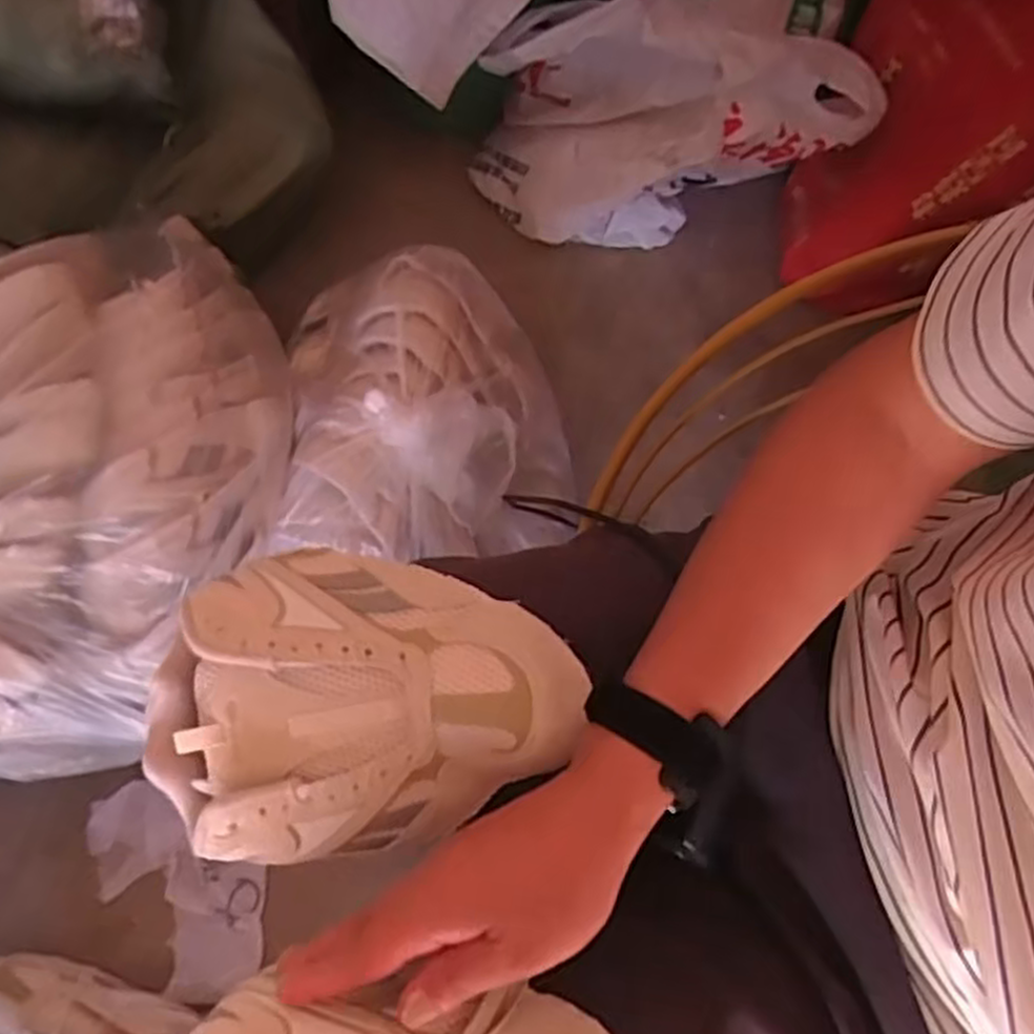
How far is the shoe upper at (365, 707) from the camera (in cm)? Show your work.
Endpoints: (148, 707), (584, 707)
Physical size ≈ 22.8 cm
Apparent size = 584 - 148 = 436 px
Focal length ≈ 810 px
Depth = focal length × physical size / apparent size = 810 × 22.8 / 436 = 42.4 cm
